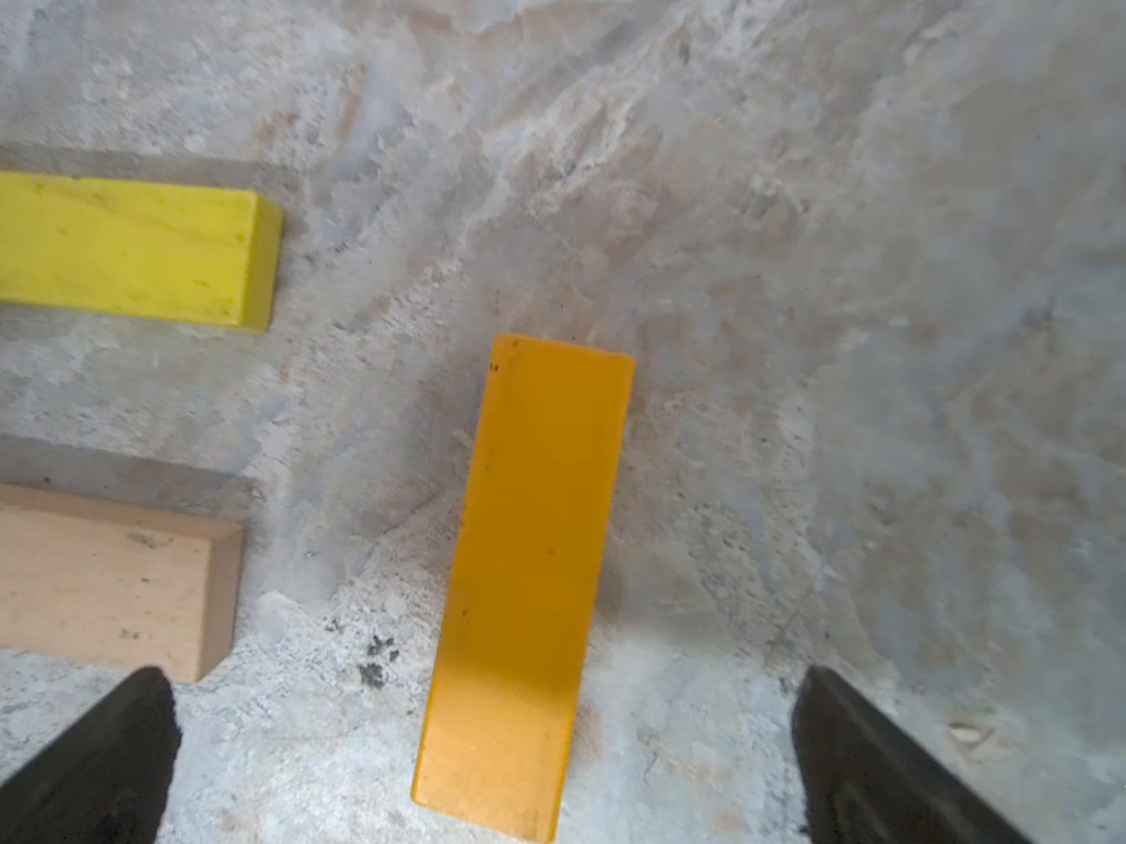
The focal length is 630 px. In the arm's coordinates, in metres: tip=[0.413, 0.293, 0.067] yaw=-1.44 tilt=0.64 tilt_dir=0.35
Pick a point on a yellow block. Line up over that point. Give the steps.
Yellow block: pixel (492, 767)
Where the gripper would land: (502, 632)
Offset right in the picture ≈ -0.002 m
Offset up in the picture ≈ -0.024 m
Picture right, in the arm's axes = (cos(yaw), sin(yaw)) = (cos(-1.44), sin(-1.44)) = (0.130, -0.991)
Picture up, in the arm's axes = (-sin(yaw), cos(yaw)) = (0.991, 0.130)
Move = offset right · picture right + offset up · picture up = -0.002 · (0.130, -0.991) + (-0.024) · (0.991, 0.130) = (-0.024, -0.001) m
Goal = tip + move = (0.413, 0.293) + (-0.024, -0.001) = (0.389, 0.292) m
Distance to move = √((-0.024)² + (-0.001)²) = 0.024 m
Lined up already (within 0.02 m)? 0.024 ≥ 0.02, so no
